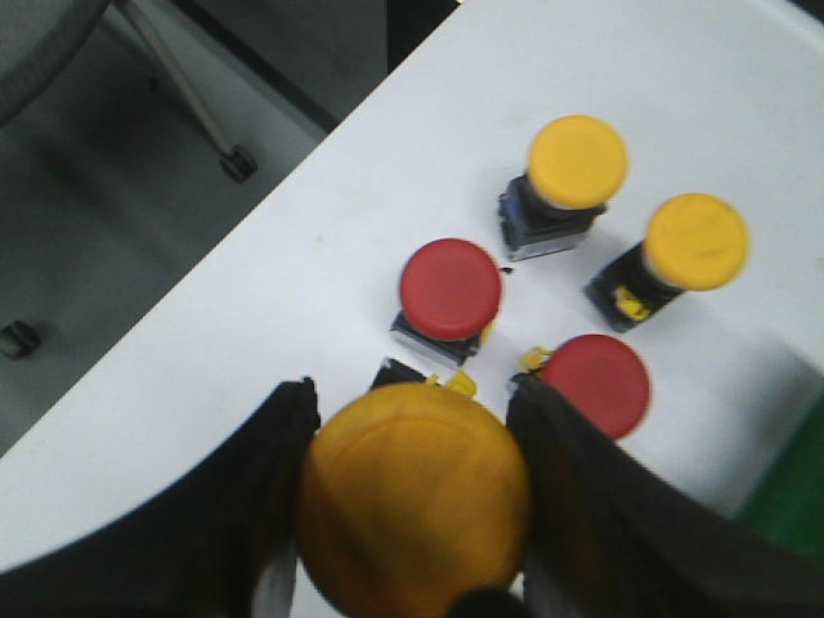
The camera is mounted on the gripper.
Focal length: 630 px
Which has fewer pixel columns between it and the image's left edge: the red button at (451, 280) or the yellow button at (580, 161)? the red button
Sweeping across the picture rightward, which of the red button at (451, 280) or the yellow button at (580, 161) gets touched last? the yellow button
